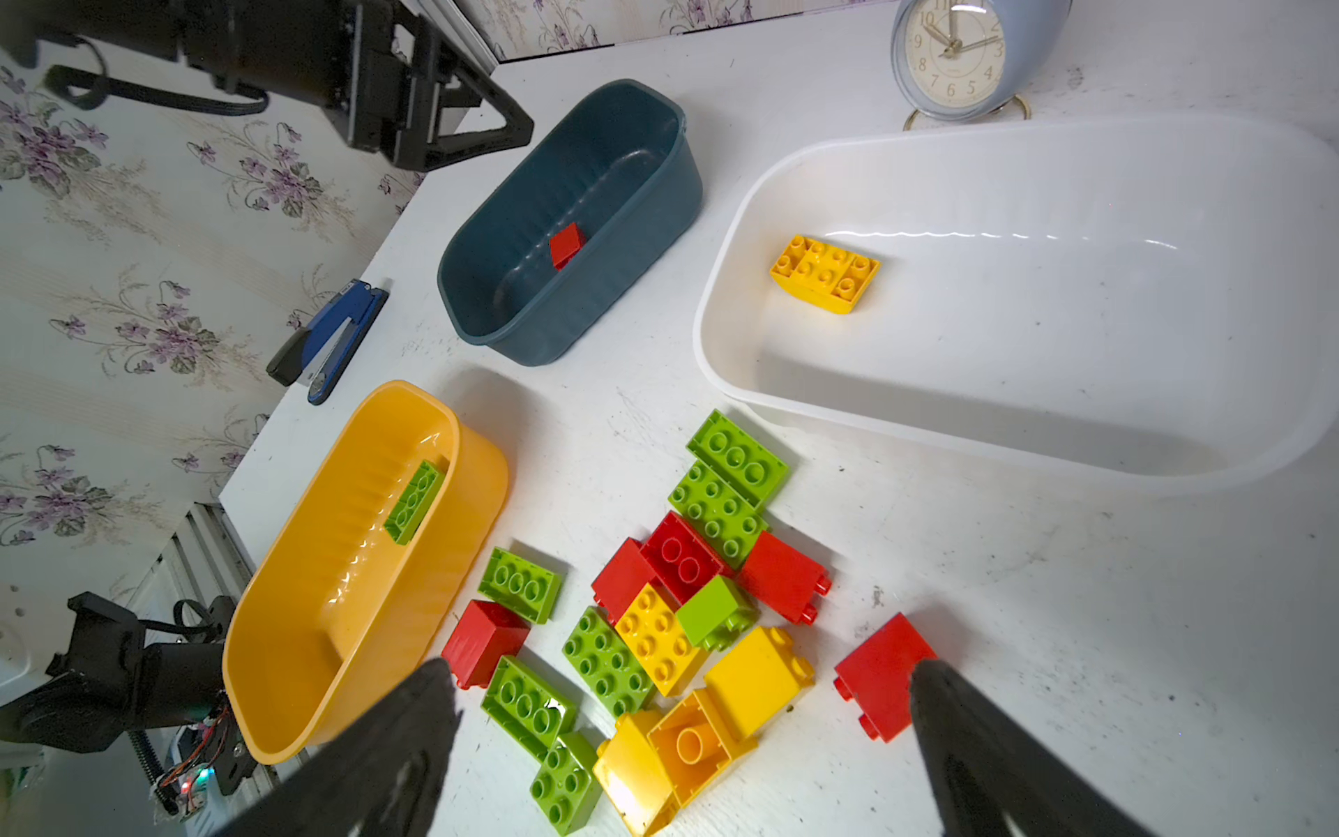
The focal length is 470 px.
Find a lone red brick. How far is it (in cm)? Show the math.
Location: (876, 673)
Endpoints: (860, 706), (930, 646)
Span in the image = √((930 − 860)² + (706 − 646)²) = 92 px
Physical span ≈ 3.8 cm
Distance = focal length × physical span / span in the image = 470 × 3.8 / 92 = 19.4 cm
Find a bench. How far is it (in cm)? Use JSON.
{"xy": [1086, 616], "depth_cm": 20.2}
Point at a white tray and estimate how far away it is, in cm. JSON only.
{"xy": [1052, 348], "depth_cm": 24.5}
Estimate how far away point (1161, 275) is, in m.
0.235
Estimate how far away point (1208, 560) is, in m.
0.192
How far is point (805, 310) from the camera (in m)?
0.318
